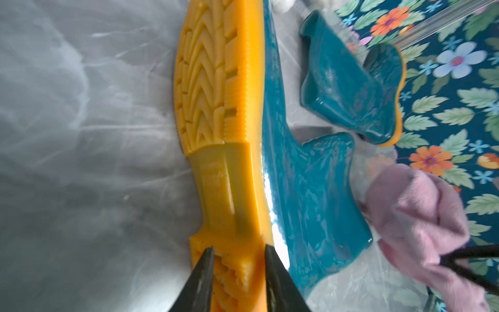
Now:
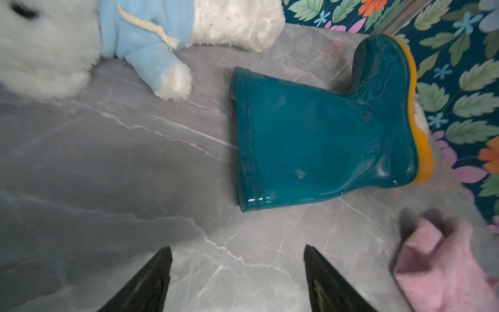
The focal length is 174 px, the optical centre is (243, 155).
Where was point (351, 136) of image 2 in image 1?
[366, 96]
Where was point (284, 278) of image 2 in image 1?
hidden
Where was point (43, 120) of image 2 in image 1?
out of view
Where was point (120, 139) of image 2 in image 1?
hidden
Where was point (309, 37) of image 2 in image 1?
[340, 28]
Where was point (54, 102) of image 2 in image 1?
out of view
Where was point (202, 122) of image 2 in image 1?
[284, 39]
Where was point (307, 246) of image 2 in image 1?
on the gripper
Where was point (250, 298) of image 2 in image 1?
hidden
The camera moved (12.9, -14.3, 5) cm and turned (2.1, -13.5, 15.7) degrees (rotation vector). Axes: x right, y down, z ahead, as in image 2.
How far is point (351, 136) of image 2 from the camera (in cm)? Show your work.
Match in image 1: (366, 96)
Lens distortion: small
Corrected for the turn = (366, 96) rotated by (-2.1, 13.5, -15.7) degrees = (411, 48)
Disparity in y = 48 − 136 = -88 px
Pixels from centre = 48 − 155 = -107 px
Depth = (focal length × move down − pixels from centre × move ahead) / disparity = (174 × (-14.3) − (-107) × 5) / (-88) = (-2488.2 − (-535)) / (-88) = -1953.2 / (-88) = 22.2 cm
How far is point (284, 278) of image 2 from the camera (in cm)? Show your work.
Match in image 1: hidden, so can't triangulate
Depth by eye ≈ 18.2 cm
